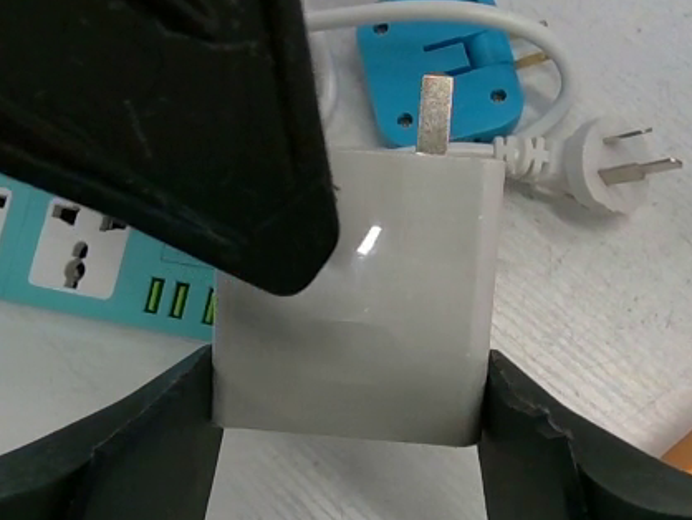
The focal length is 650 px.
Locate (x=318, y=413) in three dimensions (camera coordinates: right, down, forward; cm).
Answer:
(-0.5, 3.0, 12.4)

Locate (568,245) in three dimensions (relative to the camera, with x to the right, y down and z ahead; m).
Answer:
(0.085, -0.005, 0.242)

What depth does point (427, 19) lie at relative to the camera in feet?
0.74

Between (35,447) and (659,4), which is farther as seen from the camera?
(659,4)

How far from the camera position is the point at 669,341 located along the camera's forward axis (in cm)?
22.9

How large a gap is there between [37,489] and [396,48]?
21.9 centimetres

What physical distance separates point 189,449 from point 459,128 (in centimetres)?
16.3

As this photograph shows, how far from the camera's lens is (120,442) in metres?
0.09

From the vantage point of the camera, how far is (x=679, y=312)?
231mm

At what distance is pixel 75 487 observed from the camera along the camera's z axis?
7.5 cm

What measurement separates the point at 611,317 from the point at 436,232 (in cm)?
14.4

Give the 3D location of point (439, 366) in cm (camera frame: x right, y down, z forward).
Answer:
(1.8, 2.0, 12.1)

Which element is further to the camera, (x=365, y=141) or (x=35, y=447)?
(x=365, y=141)

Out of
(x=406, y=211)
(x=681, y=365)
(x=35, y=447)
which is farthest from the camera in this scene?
(x=681, y=365)

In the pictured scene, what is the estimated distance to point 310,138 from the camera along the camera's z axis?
0.267ft

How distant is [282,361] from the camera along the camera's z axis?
0.406 ft

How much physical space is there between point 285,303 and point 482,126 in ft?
0.47

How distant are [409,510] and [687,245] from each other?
0.14 metres

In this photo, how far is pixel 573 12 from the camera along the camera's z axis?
0.862ft

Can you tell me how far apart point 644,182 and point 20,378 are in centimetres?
25.4

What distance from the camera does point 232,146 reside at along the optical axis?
0.258ft

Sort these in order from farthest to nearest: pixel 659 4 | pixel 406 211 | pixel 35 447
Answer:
pixel 659 4 > pixel 406 211 > pixel 35 447
